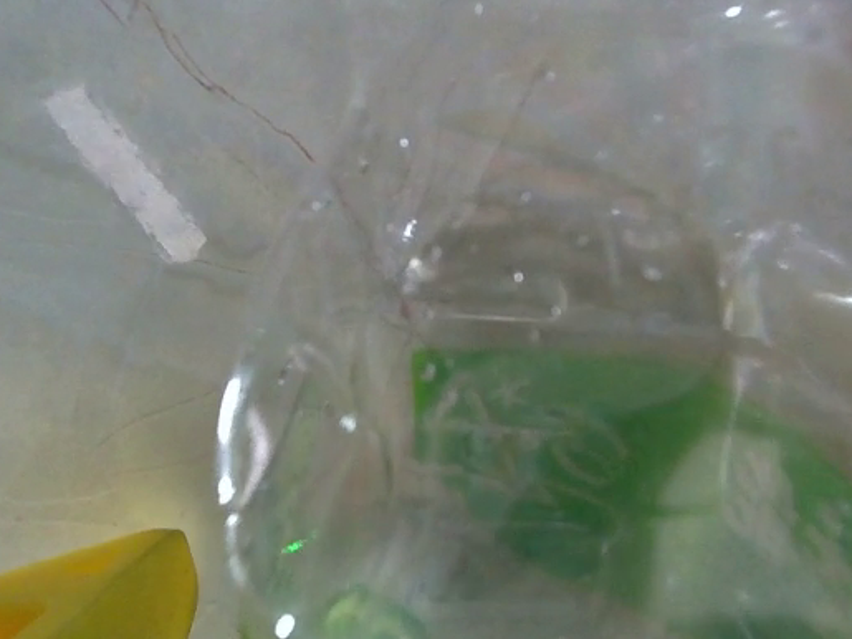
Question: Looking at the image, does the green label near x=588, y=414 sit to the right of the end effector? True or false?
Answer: True.

